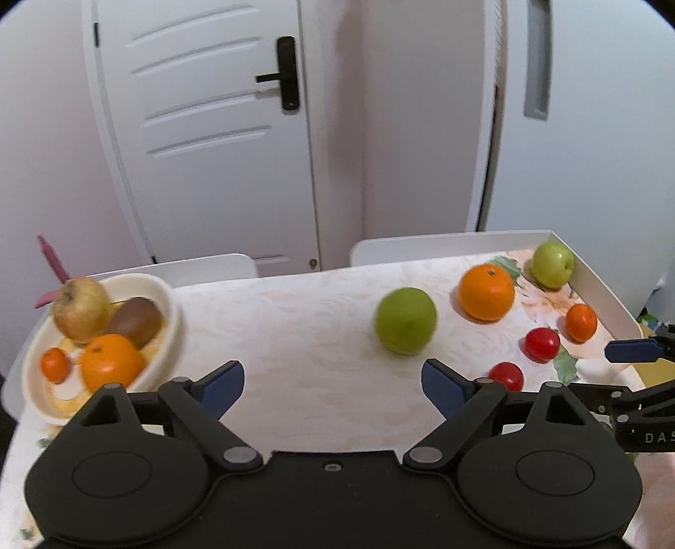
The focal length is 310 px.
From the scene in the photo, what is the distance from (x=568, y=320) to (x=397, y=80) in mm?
593

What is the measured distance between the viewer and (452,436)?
0.066 metres

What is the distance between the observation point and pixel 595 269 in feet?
1.700

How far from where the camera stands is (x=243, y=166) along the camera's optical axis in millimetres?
1073

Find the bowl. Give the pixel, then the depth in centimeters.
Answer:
(164,296), 28.8 centimeters

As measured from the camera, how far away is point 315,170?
1120 mm

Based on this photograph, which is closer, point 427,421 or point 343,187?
point 427,421

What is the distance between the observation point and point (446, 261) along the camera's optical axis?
350 millimetres

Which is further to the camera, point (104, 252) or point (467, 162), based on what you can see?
point (104, 252)

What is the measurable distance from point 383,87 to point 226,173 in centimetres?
67.1

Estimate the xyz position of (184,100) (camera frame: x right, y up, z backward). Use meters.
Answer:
(-0.530, 0.681, -0.873)

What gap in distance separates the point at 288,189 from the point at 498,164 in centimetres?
92.2

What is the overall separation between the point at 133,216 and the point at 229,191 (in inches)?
17.78

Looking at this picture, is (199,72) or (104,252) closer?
(199,72)

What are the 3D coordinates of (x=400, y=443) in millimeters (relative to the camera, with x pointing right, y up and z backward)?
(46, -104, -197)

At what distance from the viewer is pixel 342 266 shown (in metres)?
1.427

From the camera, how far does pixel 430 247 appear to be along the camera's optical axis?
0.343 m

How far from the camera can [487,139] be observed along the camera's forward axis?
0.333 meters
